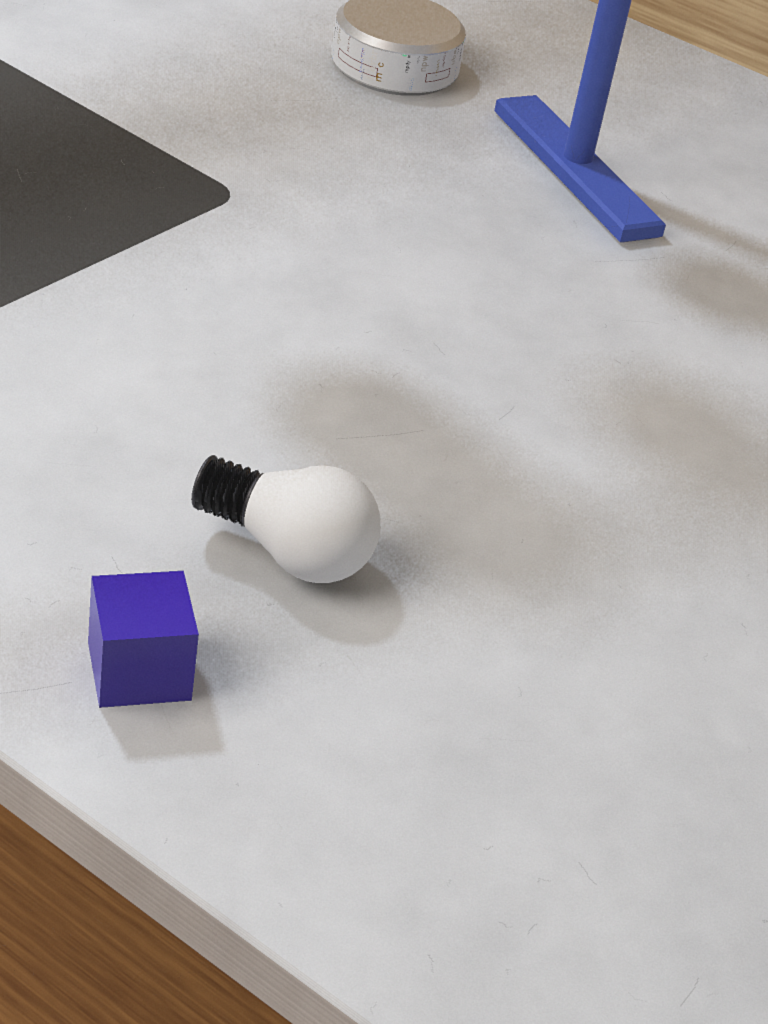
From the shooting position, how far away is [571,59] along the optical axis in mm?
1233

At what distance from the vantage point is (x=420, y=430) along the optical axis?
88.1 centimetres

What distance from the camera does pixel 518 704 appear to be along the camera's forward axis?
745 mm

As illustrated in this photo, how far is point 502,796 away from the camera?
0.705m

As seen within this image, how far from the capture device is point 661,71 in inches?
48.76

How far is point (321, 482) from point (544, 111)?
0.468m

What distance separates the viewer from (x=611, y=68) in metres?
1.053

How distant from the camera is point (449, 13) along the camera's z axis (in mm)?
1178

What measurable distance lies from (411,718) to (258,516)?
0.362 ft

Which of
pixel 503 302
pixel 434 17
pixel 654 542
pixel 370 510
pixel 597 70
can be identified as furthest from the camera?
pixel 434 17

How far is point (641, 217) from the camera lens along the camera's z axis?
3.448 feet

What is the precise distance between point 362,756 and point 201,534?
14.4cm

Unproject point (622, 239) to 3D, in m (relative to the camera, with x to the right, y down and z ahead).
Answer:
(0.139, -0.159, 1.045)

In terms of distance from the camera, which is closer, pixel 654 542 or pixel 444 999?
pixel 444 999

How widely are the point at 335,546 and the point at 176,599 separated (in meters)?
0.078

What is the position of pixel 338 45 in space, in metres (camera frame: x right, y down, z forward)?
(-0.029, -0.300, 1.156)

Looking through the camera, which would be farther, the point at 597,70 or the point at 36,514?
the point at 597,70
